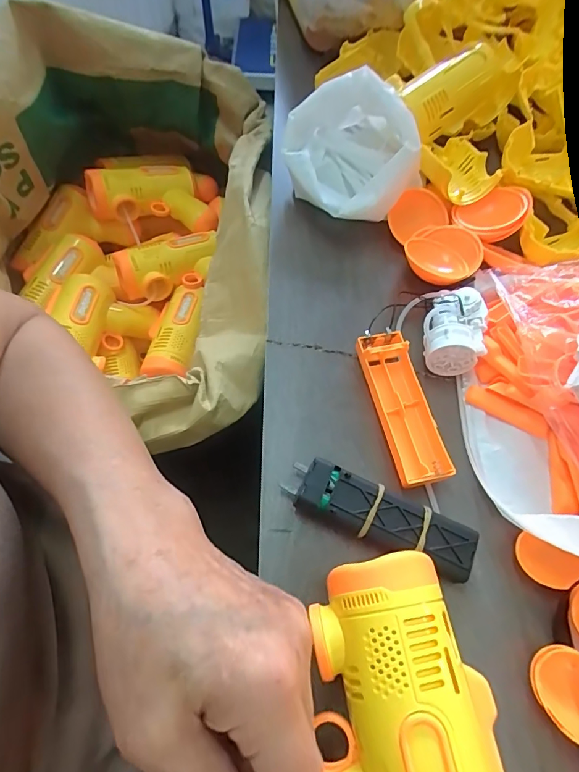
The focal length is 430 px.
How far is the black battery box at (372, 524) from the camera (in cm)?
26.8
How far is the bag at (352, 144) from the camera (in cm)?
38.1
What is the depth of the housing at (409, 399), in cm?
30.2
